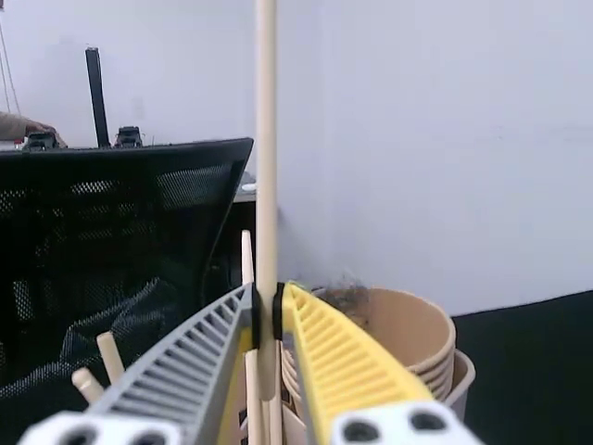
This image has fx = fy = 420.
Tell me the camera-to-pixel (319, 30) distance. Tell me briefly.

Somewhere near 139.9 cm.

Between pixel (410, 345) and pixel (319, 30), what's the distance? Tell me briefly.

That's roughly 137.9 cm.

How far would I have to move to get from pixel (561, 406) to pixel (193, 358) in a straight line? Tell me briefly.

I'd say 40.9 cm.

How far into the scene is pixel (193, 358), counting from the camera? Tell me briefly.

The depth is 9.3 cm.

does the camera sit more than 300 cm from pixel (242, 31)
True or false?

false

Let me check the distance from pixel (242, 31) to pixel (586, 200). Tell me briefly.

The distance is about 123.6 cm.

